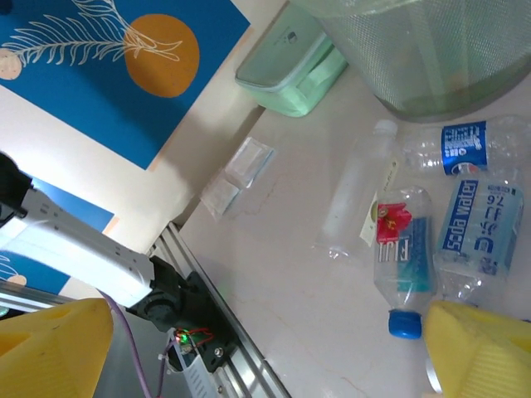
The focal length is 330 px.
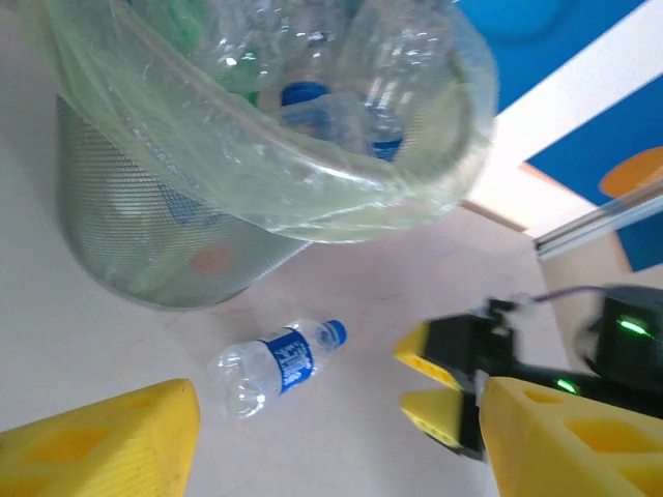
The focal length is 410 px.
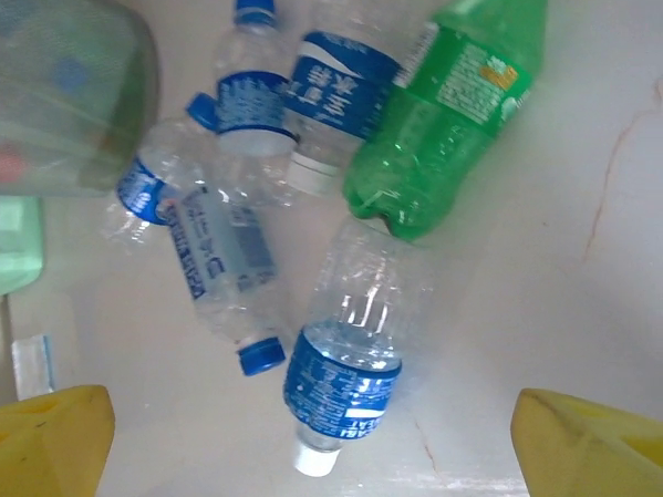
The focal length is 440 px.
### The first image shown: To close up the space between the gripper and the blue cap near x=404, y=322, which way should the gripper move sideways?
right

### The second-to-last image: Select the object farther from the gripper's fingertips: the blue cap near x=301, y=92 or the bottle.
bottle

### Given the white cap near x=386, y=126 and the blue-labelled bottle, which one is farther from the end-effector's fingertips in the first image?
white cap

